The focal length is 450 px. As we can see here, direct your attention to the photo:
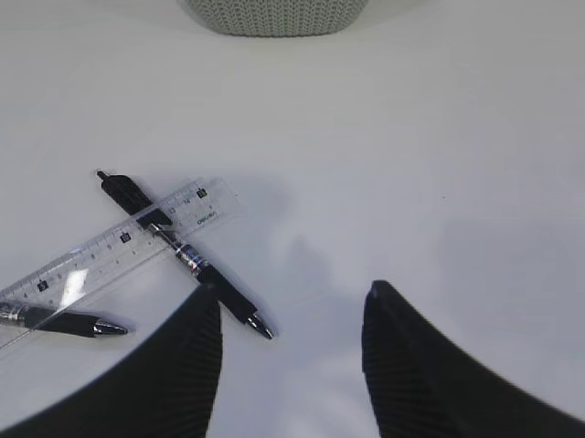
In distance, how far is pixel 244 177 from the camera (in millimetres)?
285

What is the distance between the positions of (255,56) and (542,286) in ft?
0.78

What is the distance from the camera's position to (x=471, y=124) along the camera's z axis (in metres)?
0.30

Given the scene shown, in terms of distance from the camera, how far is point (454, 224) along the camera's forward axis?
27.4 cm

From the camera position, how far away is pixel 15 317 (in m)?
0.24

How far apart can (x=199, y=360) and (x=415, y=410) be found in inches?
1.73

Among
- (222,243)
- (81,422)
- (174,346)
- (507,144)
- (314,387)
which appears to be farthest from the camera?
(507,144)

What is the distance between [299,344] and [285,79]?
17.6cm

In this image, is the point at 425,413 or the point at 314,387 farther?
the point at 314,387

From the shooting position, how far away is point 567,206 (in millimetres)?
278

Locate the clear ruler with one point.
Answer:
(110, 245)

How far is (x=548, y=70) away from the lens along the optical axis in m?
0.32

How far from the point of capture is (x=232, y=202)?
27.9cm

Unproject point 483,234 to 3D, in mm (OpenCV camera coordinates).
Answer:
(114, 20, 271)

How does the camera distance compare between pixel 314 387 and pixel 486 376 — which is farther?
pixel 314 387

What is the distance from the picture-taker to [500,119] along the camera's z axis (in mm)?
301

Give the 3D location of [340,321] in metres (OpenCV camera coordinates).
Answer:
(0.026, 0.068, 0.253)

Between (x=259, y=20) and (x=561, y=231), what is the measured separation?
233 mm
